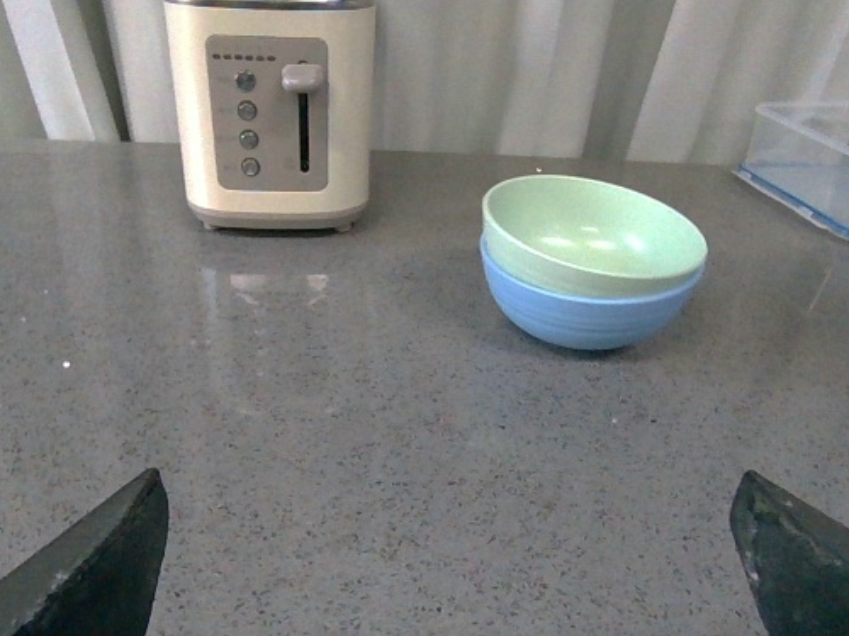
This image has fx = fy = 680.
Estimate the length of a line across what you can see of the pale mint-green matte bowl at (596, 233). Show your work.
Physical size ≈ 13.6 cm
Edge pixels: (485, 226), (706, 249)
Apparent size = √((706 - 485)² + (249 - 226)²) = 222 px
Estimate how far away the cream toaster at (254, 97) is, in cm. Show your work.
Physical size ≈ 14.4 cm
Edge pixels: (175, 97), (371, 97)
Apparent size = 371 - 175 = 196 px
Distance from the camera = focal length × physical size / apparent size = 680 × 14.4 / 196 = 50.0 cm
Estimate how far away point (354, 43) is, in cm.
47.8
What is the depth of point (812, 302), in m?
0.505
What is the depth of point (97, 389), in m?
0.377
